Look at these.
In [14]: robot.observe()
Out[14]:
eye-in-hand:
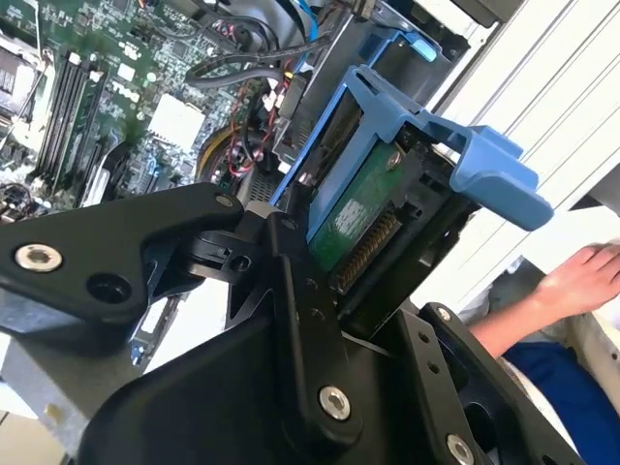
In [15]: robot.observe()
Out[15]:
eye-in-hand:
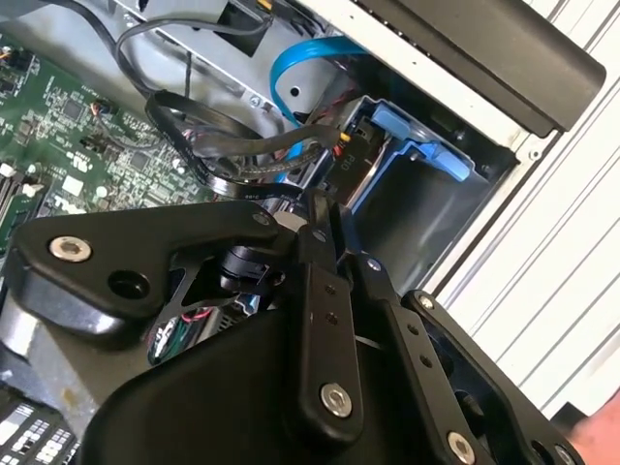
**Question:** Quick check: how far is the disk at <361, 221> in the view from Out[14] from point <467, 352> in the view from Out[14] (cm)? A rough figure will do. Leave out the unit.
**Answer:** 5

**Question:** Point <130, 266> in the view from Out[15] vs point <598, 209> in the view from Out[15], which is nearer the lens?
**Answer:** point <130, 266> in the view from Out[15]

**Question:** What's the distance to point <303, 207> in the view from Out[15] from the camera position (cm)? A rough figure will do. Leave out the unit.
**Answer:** 14

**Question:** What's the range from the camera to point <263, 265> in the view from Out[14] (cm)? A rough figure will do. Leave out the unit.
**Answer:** 10

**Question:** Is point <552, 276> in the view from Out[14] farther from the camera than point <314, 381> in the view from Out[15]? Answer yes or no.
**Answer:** yes

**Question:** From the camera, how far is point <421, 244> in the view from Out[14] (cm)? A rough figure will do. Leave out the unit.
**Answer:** 9

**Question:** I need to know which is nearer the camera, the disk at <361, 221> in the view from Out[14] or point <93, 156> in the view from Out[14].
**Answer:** disk at <361, 221> in the view from Out[14]

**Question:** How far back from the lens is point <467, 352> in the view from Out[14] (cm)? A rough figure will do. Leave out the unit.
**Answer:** 11

